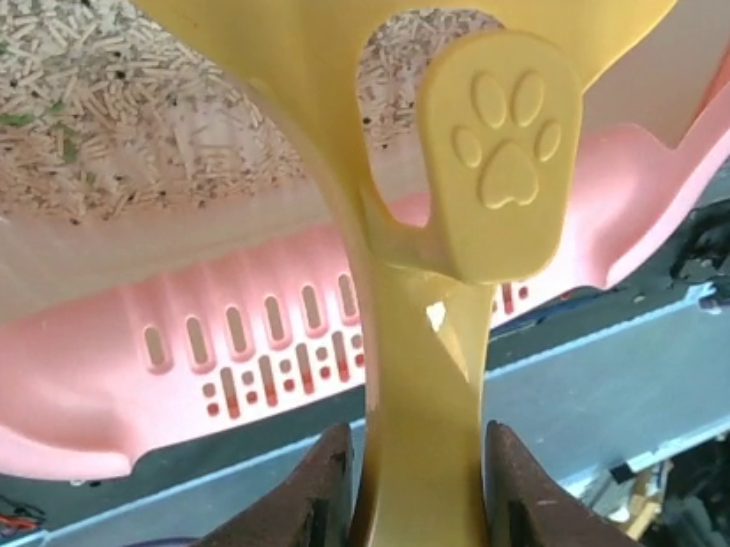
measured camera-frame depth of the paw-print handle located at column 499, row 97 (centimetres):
9
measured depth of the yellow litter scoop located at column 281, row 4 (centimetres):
9
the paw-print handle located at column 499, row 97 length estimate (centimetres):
3
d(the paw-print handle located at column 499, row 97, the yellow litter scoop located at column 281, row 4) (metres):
0.03
